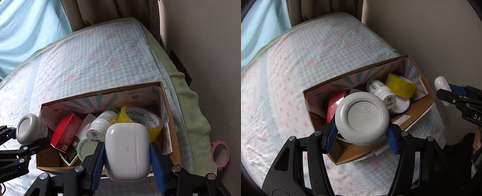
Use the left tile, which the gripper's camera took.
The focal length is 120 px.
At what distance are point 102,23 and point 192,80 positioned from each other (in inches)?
22.11

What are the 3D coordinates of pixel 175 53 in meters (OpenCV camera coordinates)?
(0.305, -0.261, 0.623)

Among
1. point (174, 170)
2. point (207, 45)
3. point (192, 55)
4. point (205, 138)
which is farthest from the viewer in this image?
point (192, 55)

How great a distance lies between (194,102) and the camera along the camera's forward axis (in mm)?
308

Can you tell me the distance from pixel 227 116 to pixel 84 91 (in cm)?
49.0

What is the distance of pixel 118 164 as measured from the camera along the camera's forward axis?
95 millimetres

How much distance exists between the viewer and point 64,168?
0.20 meters

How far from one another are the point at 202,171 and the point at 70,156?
0.34m

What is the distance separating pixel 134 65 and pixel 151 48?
0.10m

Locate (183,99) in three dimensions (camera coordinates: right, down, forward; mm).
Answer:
(174, 0, 310)

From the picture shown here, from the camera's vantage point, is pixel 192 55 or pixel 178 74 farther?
pixel 192 55

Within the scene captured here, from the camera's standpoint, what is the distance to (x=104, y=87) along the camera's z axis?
1.224ft

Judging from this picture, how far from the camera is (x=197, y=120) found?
0.28 meters

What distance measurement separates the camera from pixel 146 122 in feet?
0.86

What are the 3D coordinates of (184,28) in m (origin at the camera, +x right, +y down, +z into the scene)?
(0.282, -0.329, 0.440)

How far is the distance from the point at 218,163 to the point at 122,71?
0.46m

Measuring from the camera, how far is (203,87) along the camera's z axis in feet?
1.41

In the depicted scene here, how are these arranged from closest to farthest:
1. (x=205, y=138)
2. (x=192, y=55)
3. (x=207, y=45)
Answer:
(x=205, y=138)
(x=207, y=45)
(x=192, y=55)

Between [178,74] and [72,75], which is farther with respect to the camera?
[72,75]

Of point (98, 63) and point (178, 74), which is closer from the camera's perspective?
point (178, 74)

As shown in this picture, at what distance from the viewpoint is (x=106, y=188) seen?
0.23 meters

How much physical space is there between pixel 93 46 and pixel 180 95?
396 millimetres

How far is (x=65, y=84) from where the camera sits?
414mm
